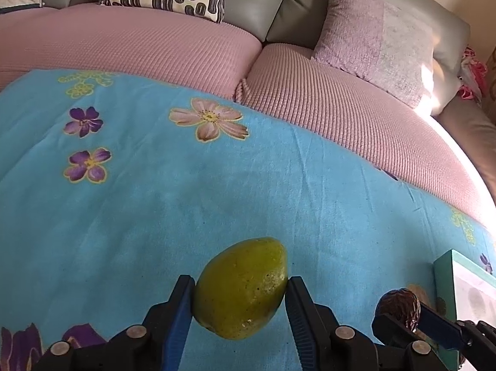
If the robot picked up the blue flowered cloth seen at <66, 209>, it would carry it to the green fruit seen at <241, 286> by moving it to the right in the frame.
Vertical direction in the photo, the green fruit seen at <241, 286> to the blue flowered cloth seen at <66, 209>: up.
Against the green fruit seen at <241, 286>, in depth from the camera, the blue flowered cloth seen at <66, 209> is farther.
